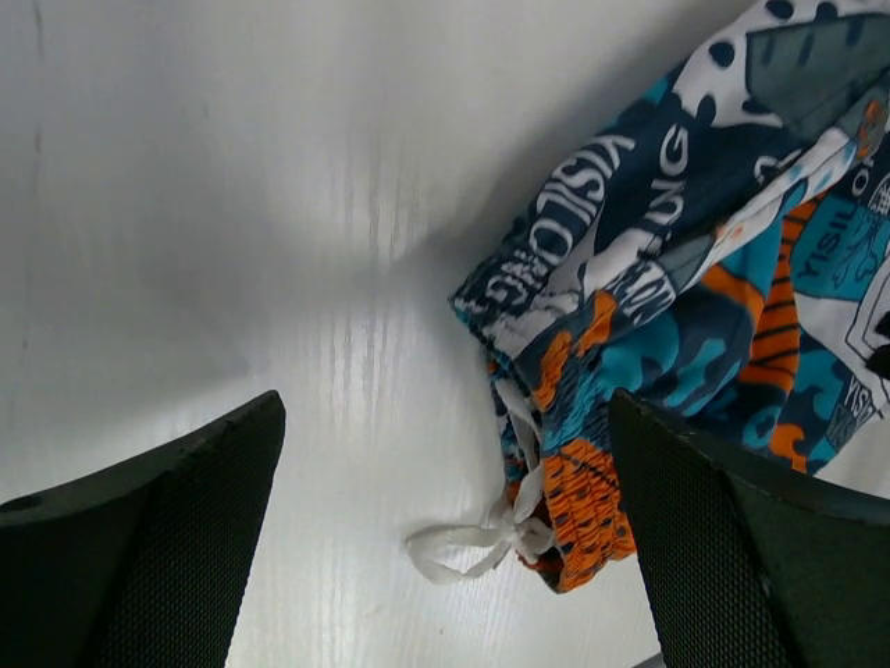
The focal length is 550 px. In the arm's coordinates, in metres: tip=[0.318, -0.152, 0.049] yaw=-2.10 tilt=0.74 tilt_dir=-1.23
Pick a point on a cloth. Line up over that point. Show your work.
Cloth: pixel (697, 265)
Going straight down, the gripper lands at: (385, 353)
Error right in the image ≈ 0.092 m
Error up in the image ≈ 0.027 m
Image right, in the arm's axes = (cos(yaw), sin(yaw)) = (cos(-2.10), sin(-2.10)) = (-0.505, -0.863)
Image up, in the arm's axes = (-sin(yaw), cos(yaw)) = (0.863, -0.505)
Move = error right · image right + error up · image up = 0.092 · (-0.505, -0.863) + 0.027 · (0.863, -0.505) = (-0.023, -0.093) m
New position = tip + move = (0.318, -0.152) + (-0.023, -0.093) = (0.295, -0.245) m
Distance to move = √((-0.023)² + (-0.093)²) = 0.096 m
Already lined up (within 0.02 m)? 0.096 ≥ 0.02, so no
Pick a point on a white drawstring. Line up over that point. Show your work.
White drawstring: pixel (515, 529)
Going straight down, the gripper lands at: (385, 353)
Error right in the image ≈ 0.055 m
Error up in the image ≈ -0.092 m
Image right, in the arm's axes = (cos(yaw), sin(yaw)) = (cos(-2.10), sin(-2.10)) = (-0.505, -0.863)
Image up, in the arm's axes = (-sin(yaw), cos(yaw)) = (0.863, -0.505)
Move = error right · image right + error up · image up = 0.055 · (-0.505, -0.863) + (-0.092) · (0.863, -0.505) = (-0.107, -0.001) m
New position = tip + move = (0.318, -0.152) + (-0.107, -0.001) = (0.211, -0.153) m
Distance to move = √((-0.107)² + (-0.001)²) = 0.107 m
Already lined up (within 0.02 m)? 0.107 ≥ 0.02, so no
